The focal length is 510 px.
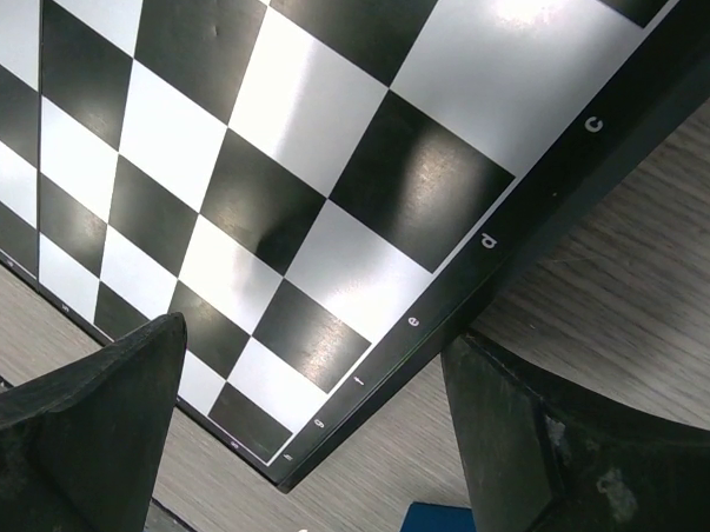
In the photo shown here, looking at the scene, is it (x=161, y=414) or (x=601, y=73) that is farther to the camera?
(x=161, y=414)

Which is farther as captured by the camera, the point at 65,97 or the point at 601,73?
the point at 65,97

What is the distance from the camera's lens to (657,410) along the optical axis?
0.139 metres

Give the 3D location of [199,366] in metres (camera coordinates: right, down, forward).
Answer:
(-0.060, 0.039, 0.192)

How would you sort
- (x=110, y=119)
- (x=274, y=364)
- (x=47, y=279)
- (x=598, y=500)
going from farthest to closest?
(x=47, y=279), (x=274, y=364), (x=110, y=119), (x=598, y=500)

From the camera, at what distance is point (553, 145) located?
4.04 inches

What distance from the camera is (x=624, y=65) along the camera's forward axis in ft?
0.302

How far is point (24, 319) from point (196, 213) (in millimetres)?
195

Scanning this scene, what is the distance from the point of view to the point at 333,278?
14.2 cm

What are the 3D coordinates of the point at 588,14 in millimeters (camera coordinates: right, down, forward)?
(41, -44, 92)

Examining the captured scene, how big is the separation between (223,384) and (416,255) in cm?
10.3

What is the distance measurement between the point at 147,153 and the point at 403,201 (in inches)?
3.15

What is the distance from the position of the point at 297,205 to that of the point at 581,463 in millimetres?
89

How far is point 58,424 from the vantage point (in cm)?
7.7

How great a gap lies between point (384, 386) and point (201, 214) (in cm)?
7.6

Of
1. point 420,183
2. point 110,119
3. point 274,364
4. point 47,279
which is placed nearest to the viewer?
point 420,183

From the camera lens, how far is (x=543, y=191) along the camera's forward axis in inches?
4.24

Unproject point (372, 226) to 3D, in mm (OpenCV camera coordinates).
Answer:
(4, -10, 128)

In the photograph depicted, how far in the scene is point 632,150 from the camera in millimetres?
100

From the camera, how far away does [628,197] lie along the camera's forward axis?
0.377ft

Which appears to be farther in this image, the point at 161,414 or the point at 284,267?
the point at 284,267

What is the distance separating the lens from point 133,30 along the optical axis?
0.128 metres

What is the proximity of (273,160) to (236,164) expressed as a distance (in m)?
0.013
